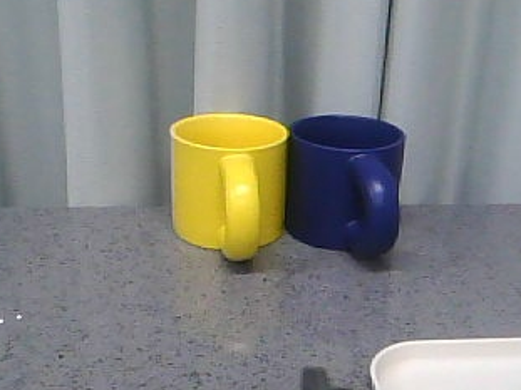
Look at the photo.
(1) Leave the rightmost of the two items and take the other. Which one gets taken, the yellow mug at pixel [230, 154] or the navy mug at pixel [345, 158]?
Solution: the yellow mug
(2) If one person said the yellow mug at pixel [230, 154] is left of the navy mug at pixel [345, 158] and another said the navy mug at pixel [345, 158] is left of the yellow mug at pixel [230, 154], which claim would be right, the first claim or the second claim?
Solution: the first claim
